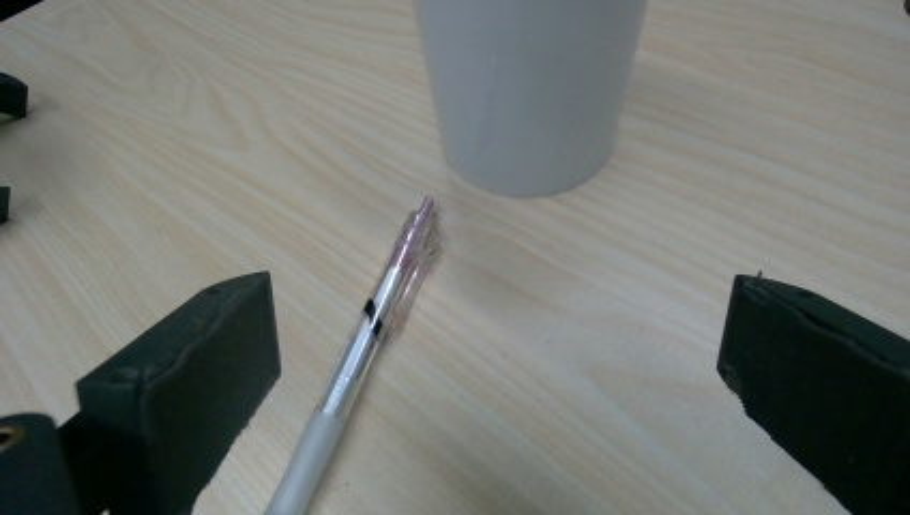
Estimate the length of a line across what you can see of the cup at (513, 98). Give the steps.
Actual span ~ 7.3 cm
Opposite edges: (434, 98), (623, 98)
Apparent span = 623 - 434 = 189 px
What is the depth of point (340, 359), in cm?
16.6
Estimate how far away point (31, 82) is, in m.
0.311
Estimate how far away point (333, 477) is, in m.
0.149
